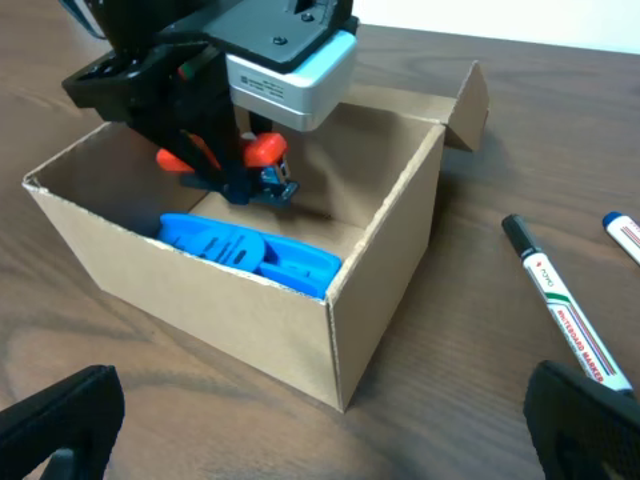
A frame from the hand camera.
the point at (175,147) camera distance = 22 cm
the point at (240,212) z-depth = 34 cm
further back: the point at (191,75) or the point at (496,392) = the point at (496,392)
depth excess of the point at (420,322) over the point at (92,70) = 7 cm
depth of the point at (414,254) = 27 cm
